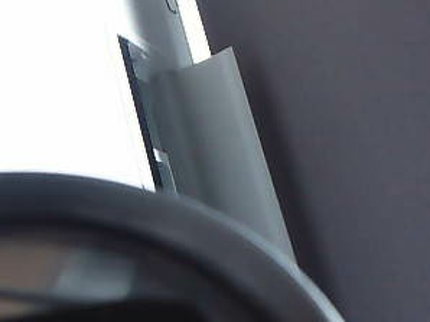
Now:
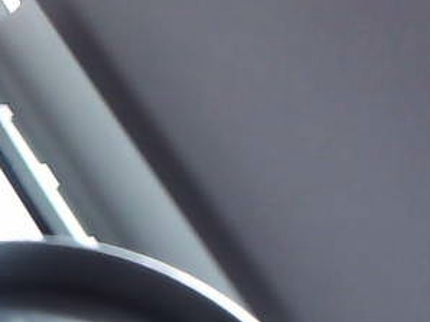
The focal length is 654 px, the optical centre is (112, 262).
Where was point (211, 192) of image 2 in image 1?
[352, 310]
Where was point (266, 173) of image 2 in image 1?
[421, 314]
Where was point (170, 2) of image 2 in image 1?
[377, 112]
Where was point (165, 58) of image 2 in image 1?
[350, 163]
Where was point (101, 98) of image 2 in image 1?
[272, 178]
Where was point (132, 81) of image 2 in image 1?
[304, 171]
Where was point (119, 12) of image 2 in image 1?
[316, 101]
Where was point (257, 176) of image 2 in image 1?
[410, 313]
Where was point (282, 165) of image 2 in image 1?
out of view
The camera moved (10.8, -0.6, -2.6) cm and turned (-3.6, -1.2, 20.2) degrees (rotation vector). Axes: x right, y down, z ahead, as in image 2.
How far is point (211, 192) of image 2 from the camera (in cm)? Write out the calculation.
In image 1: (352, 310)
Lens distortion: small
Without the rotation = (352, 310) rotated by (3.6, 1.2, -20.2) degrees = (362, 181)
Parallax in x = 362 - 211 = 151 px
Pixels from centre = 362 - 112 = 250 px
Depth = (focal length × move right - pixels from centre × move ahead) / parallax = (654 × 10.8 - 250 × (-2.6)) / 151 = (7063.2 - (-650)) / 151 = 7713.2 / 151 = 51.1 cm
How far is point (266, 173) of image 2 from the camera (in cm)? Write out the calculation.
In image 1: (421, 314)
Lens distortion: small
Without the rotation = (421, 314) rotated by (3.6, 1.2, -20.2) degrees = (430, 160)
Parallax in x = 430 - 266 = 164 px
Pixels from centre = 430 - 112 = 318 px
Depth = (focal length × move right - pixels from centre × move ahead) / parallax = (654 × 10.8 - 318 × (-2.6)) / 164 = (7063.2 - (-826.8)) / 164 = 7890 / 164 = 48.1 cm
